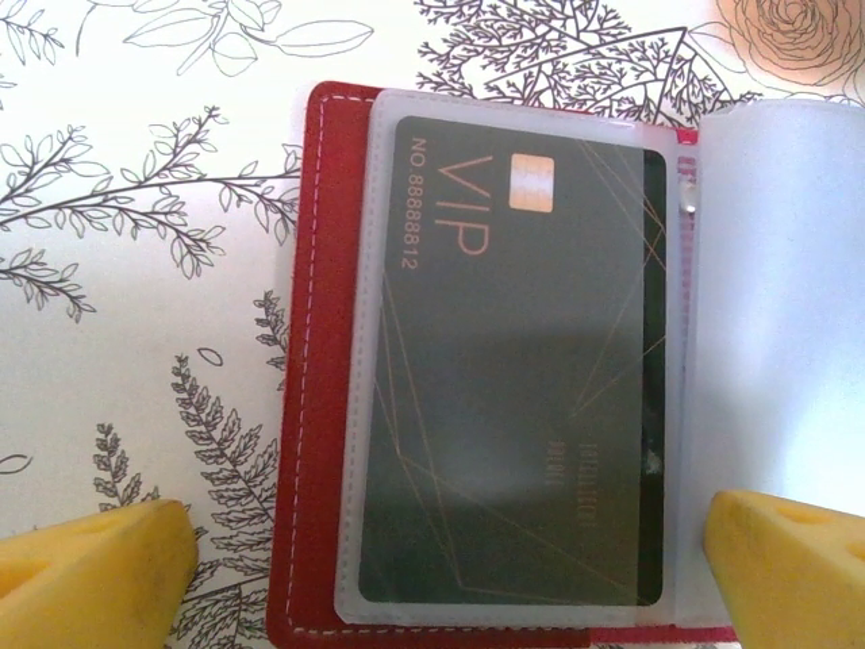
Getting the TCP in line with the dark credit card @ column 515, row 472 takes 1.3 cm to the right and 0.6 cm up.
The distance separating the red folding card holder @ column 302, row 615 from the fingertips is 3.0 cm.
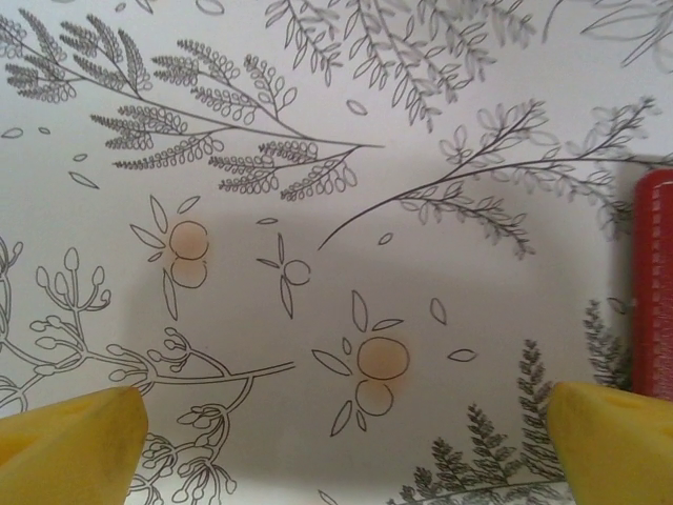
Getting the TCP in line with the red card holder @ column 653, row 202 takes 6.9 cm to the right and 4.2 cm up.
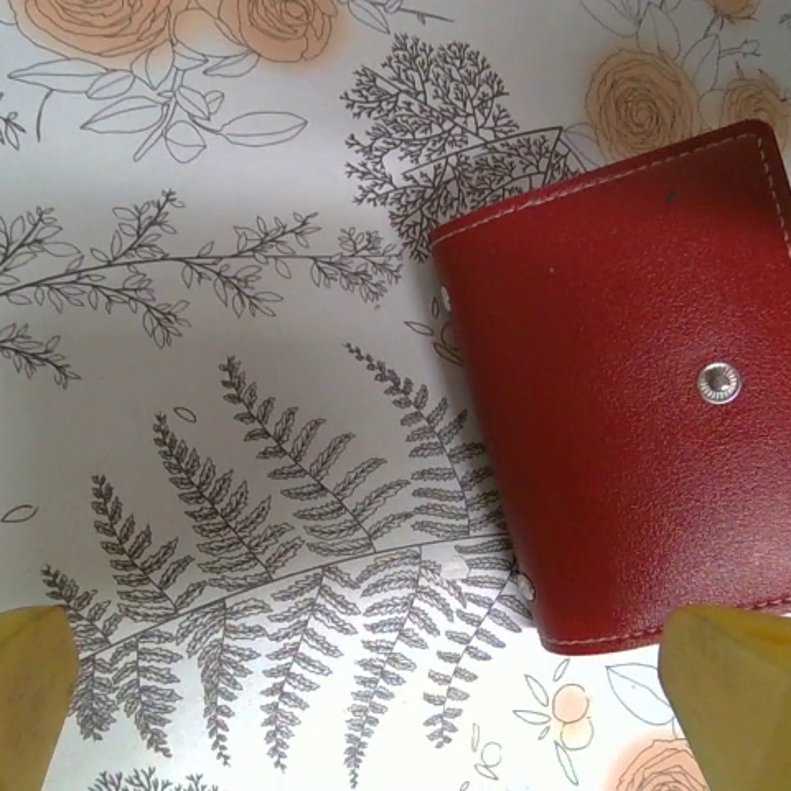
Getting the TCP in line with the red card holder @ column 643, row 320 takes 5.5 cm to the right and 2.6 cm up.
